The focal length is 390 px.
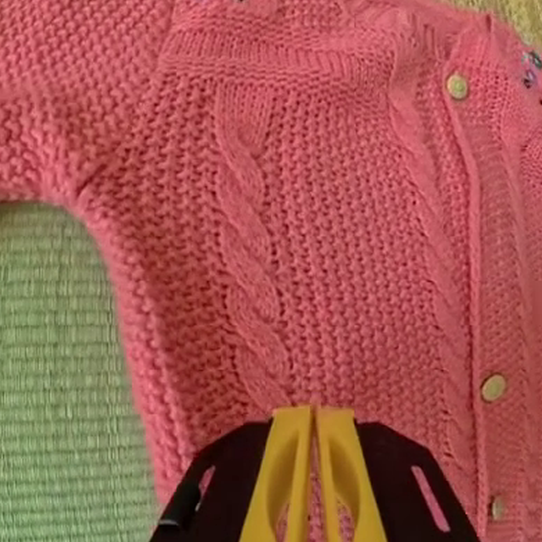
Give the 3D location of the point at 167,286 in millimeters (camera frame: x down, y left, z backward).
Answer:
(5, 38, -147)

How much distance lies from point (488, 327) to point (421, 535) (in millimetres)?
168

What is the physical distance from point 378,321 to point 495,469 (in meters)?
0.13

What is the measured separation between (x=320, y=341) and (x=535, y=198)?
0.641ft

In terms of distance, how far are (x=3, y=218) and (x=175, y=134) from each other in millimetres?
75

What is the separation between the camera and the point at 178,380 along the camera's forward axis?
14.0cm

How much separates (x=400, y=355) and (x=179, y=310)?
10.3cm

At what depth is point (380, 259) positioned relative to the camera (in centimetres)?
18.4

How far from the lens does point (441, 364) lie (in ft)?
0.61

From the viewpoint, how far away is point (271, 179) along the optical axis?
0.565ft

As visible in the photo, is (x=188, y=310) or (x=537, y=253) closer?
(x=188, y=310)

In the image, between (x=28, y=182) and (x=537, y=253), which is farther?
(x=537, y=253)

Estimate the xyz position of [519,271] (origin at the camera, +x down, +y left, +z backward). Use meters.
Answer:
(-0.010, -0.151, -0.218)

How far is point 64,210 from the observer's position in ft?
0.50

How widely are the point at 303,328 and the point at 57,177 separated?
0.12 metres

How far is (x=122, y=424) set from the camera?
139 millimetres

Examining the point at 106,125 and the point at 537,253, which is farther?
the point at 537,253

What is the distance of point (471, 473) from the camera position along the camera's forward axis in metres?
0.18

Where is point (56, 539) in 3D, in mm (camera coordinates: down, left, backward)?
(96, 91, -118)

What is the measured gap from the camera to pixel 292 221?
172 mm

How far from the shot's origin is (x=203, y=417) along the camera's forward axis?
0.458 ft
